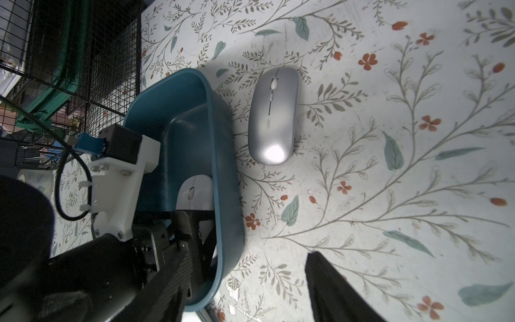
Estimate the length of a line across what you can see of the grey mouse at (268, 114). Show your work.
True size ≈ 5.4 cm
Edges: (249, 113), (295, 117)
Apparent size = sqrt((295 - 249)^2 + (117 - 113)^2) = 46 px
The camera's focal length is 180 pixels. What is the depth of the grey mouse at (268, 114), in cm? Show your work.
Depth = focal length * true size / apparent size = 180 * 5.4 / 46 = 21.1 cm
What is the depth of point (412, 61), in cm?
17.1
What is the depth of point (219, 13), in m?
0.300
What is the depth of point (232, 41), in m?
0.279
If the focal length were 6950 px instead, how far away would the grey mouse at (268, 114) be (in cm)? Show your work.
Depth = focal length * true size / apparent size = 6950 * 5.4 / 46 = 815.9 cm
